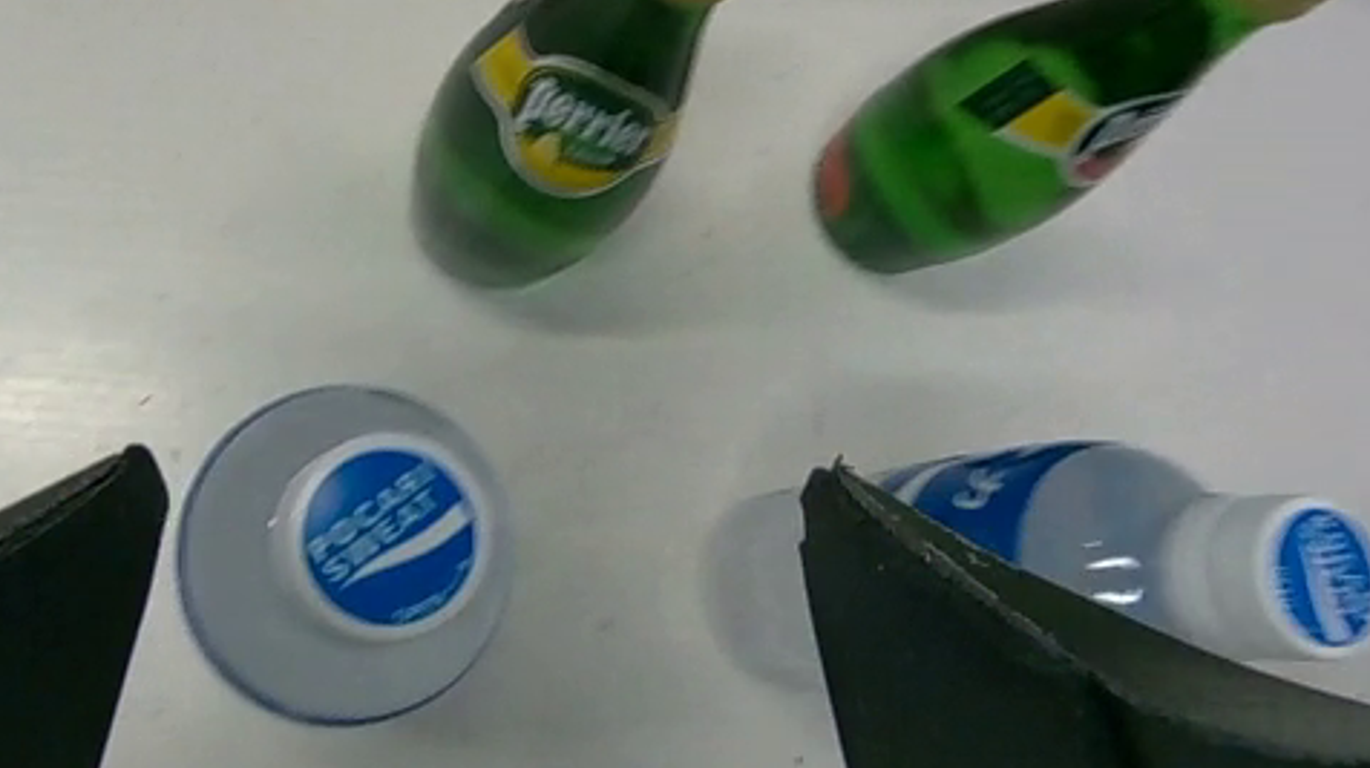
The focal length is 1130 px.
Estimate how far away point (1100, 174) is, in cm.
33.5
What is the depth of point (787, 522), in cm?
39.8
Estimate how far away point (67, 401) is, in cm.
34.5
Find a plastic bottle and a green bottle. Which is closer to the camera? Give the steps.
Plastic bottle: at (343, 556), depth ~ 15.8 cm
Green bottle: at (1003, 125), depth ~ 33.1 cm
Compare the depths: 15.8 < 33.1
Closer: plastic bottle
